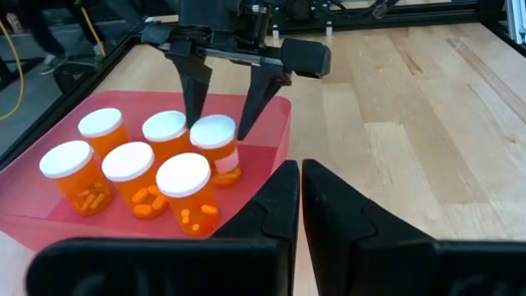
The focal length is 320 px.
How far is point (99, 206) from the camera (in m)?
0.33
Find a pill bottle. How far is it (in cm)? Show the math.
Pixel: (68, 165)
Edges: (59, 145), (93, 214)
Apparent size = √((93 − 59)² + (214 − 145)²) = 77 px
Real size ≈ 7.8 cm
Distance = focal length × real size / apparent size = 320 × 7.8 / 77 = 32.4 cm
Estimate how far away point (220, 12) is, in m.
0.27
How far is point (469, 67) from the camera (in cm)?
50.1
